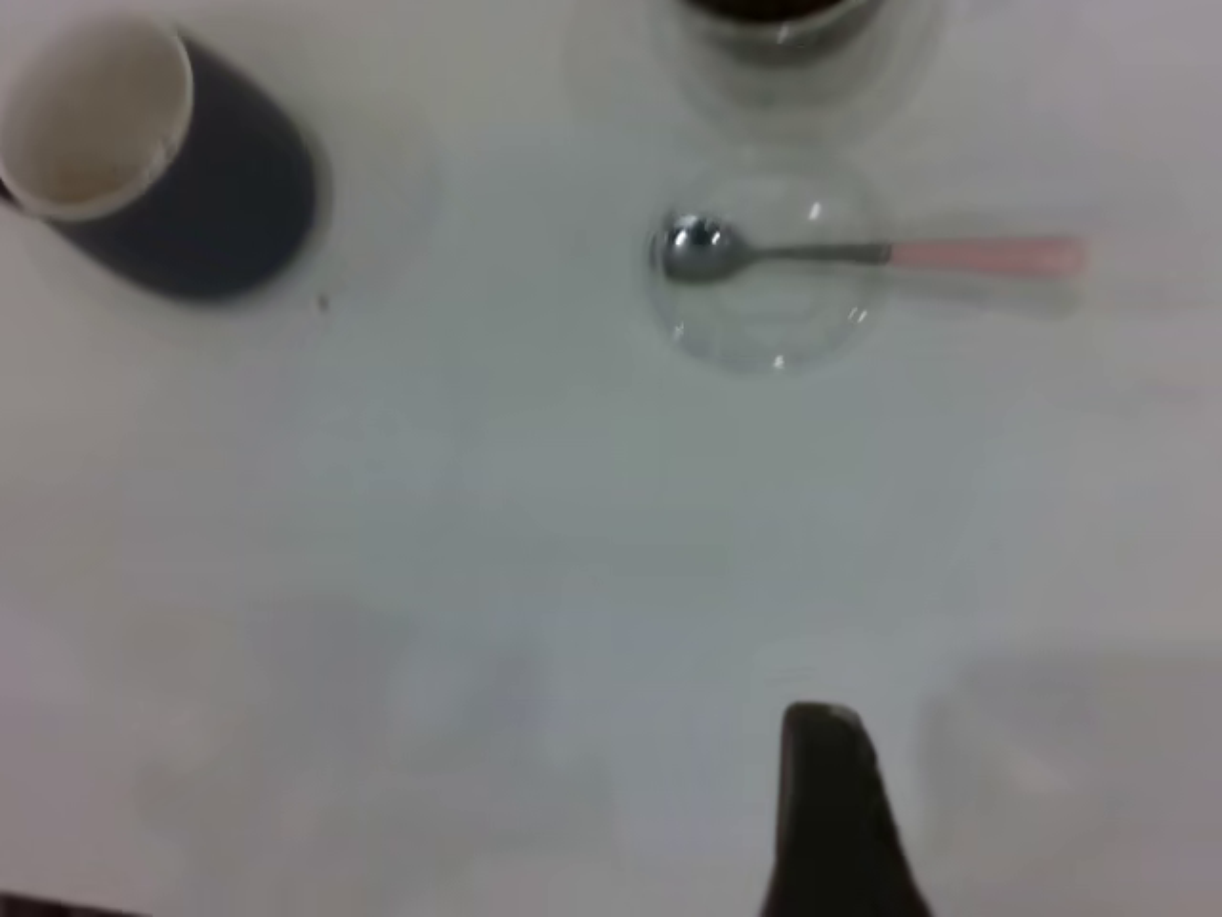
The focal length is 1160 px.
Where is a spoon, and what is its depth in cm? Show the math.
Location: (701, 249)
Endpoints: (657, 249), (1085, 249)
Span in pixels = 1085 - 657 = 428 px
Physical span ≈ 14.9 cm
Depth = focal length × physical span / span in pixels = 1160 × 14.9 / 428 = 40.4 cm
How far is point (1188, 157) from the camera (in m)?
0.404
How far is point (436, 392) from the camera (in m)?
0.449
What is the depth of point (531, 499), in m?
0.431
